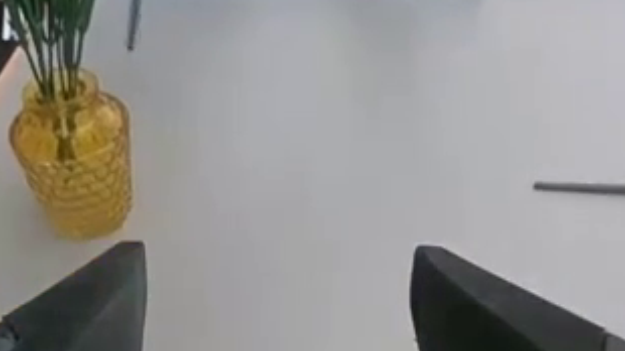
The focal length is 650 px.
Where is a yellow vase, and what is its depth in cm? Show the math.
Pixel: (69, 132)
Edges: (19, 158), (128, 153)
Span in pixels = sqrt((128 - 19)^2 + (158 - 153)^2) = 109 px
True span ≈ 6.5 cm
Depth = focal length * true span / span in pixels = 650 * 6.5 / 109 = 38.8 cm
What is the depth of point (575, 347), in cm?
7.0
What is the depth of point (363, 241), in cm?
41.6
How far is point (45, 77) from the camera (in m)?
0.369
